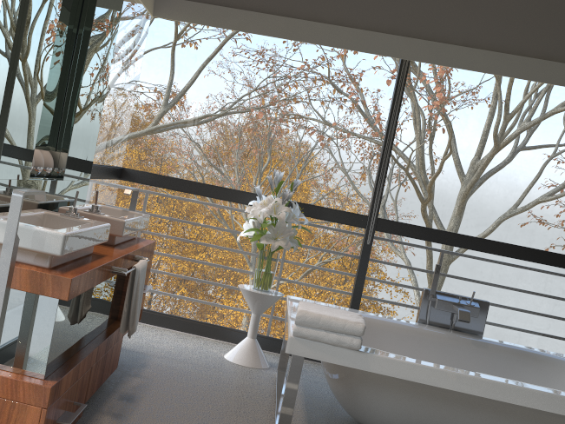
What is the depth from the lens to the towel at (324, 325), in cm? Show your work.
Edge pixels: (294, 316), (363, 332)
True span parallel to the image plane: about 33.7 cm
Span in pixels = sqrt((363 - 294)^2 + (332 - 316)^2) = 71 px
Focal length: about 770 px
Distance from the camera = focal length * true span / span in pixels = 770 * 33.7 / 71 = 365.5 cm
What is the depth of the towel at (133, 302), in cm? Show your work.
Edge pixels: (143, 258), (128, 337)
True span parallel to the image plane: about 39.0 cm
Span in pixels = sqrt((143 - 128)^2 + (337 - 258)^2) = 80 px
Distance from the camera = focal length * true span / span in pixels = 770 * 39.0 / 80 = 375.4 cm
